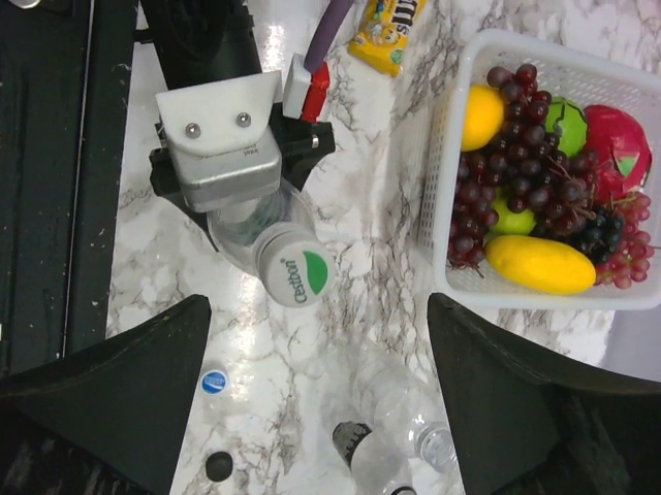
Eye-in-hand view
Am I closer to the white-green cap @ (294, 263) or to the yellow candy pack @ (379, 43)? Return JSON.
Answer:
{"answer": "white-green cap"}
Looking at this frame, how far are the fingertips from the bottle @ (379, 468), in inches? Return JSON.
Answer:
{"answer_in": 12.3}
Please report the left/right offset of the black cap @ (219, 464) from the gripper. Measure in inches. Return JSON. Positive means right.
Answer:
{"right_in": -4.7}
